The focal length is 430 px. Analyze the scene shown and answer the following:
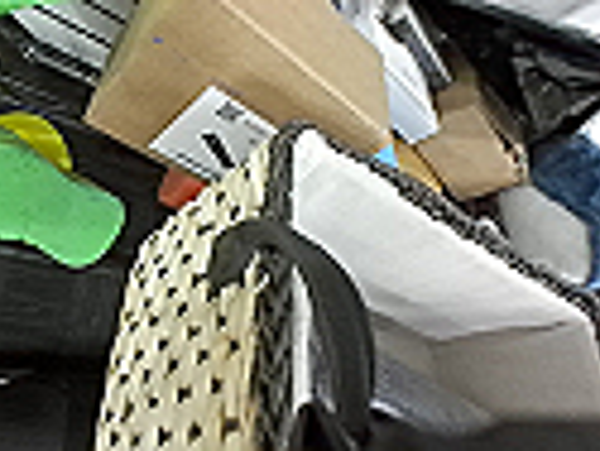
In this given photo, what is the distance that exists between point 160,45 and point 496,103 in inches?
16.05

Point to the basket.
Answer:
(218, 323)

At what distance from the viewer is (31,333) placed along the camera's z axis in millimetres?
708

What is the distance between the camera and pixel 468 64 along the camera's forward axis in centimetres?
54.0

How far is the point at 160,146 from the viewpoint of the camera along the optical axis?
11.99 inches

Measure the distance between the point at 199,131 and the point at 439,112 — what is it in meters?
0.33

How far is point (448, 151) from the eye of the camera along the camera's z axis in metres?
0.54

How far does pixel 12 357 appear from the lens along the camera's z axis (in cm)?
68.0

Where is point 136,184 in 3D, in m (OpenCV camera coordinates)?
(-0.341, -0.085, 0.870)

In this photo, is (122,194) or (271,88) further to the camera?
(122,194)

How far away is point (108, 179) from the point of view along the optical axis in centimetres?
82.4

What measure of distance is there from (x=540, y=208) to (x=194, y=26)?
478mm

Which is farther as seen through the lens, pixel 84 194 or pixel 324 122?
pixel 84 194

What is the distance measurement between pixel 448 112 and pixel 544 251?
210mm

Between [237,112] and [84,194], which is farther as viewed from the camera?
[84,194]

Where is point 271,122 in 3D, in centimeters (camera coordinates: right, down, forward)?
(-2.0, -7.0, 29.2)

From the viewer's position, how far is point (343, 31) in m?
0.31

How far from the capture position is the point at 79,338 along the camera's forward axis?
767mm
